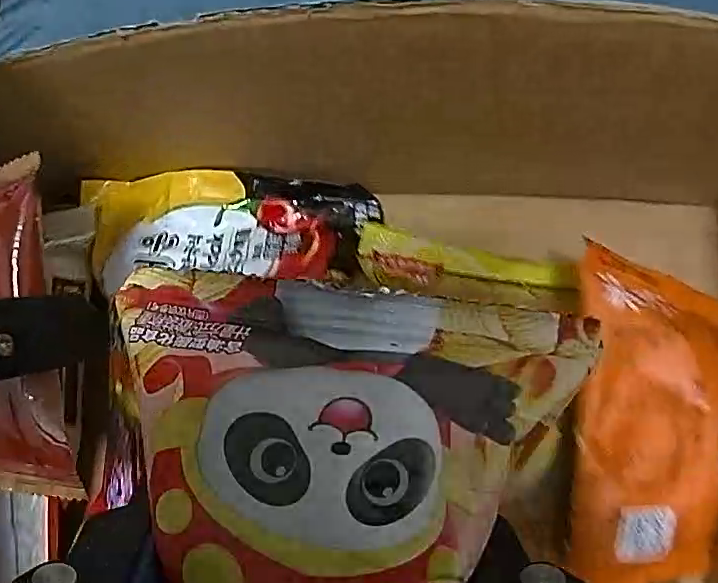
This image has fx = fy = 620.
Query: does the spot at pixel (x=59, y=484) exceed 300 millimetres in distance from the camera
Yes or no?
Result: No
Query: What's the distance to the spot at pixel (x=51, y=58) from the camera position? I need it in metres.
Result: 0.159 metres
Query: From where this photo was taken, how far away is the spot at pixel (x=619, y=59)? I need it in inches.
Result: 5.7 inches
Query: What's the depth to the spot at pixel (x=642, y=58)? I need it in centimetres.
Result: 14.2 centimetres
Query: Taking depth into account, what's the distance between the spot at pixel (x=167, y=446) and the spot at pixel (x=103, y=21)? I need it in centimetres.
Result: 91.4 centimetres
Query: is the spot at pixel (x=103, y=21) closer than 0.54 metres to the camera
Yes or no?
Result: No
